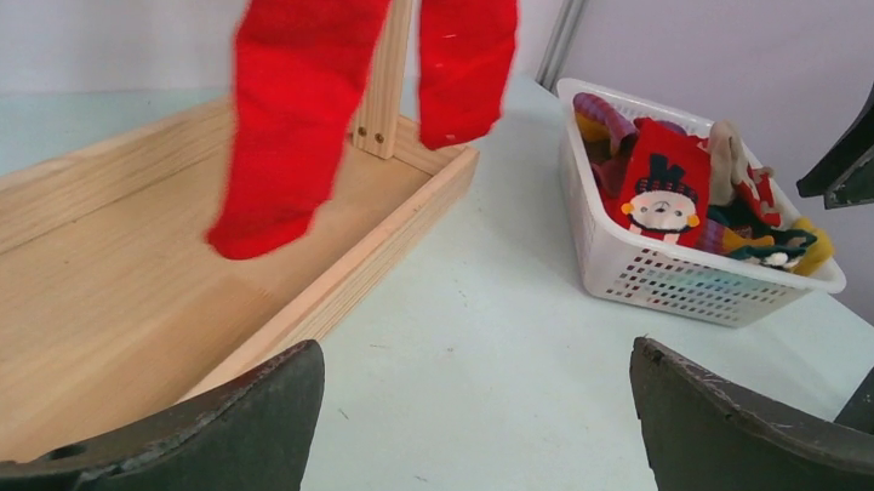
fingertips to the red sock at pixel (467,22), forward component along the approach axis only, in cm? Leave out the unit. 19.8
